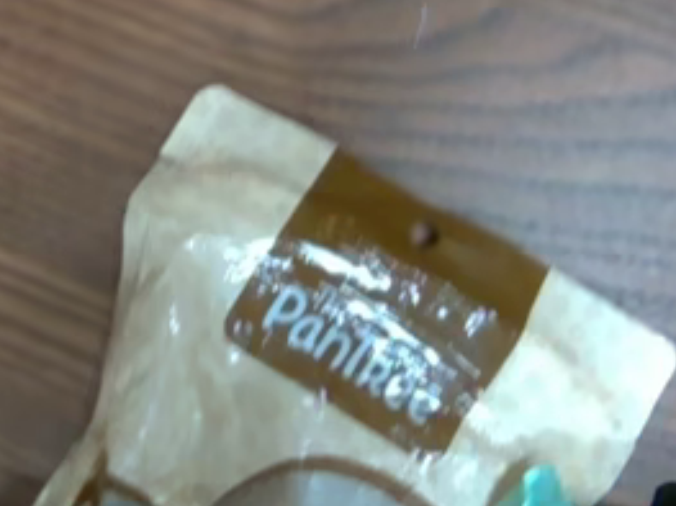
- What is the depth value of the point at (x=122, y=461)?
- It's 21.1 centimetres away.
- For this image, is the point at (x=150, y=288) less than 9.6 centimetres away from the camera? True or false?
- False
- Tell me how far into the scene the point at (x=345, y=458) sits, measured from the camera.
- 22.7 centimetres or so.
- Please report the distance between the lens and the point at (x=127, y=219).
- It's roughly 23.1 centimetres from the lens.
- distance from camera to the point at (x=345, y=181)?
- Approximately 23.9 centimetres.
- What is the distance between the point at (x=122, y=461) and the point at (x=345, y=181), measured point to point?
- About 9.7 centimetres, straight-line.
